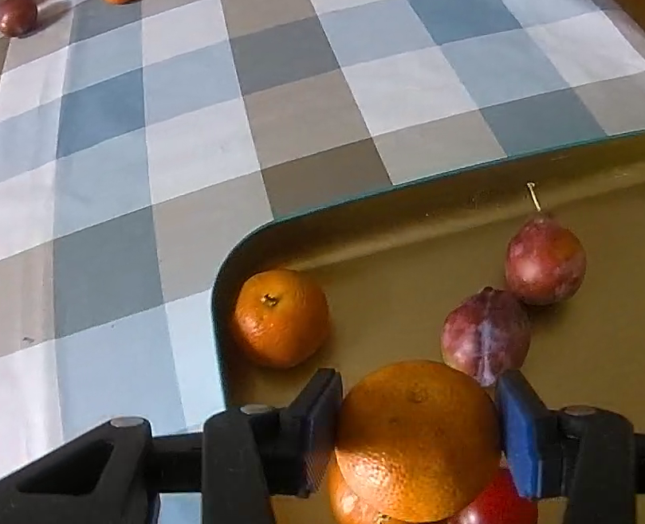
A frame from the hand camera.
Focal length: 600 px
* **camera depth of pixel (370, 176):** 12 inches.
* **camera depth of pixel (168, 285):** 12 inches.
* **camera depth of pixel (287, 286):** 10 inches.
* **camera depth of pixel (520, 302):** 10 inches.
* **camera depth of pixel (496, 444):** 5 inches.
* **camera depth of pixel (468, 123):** 13 inches.
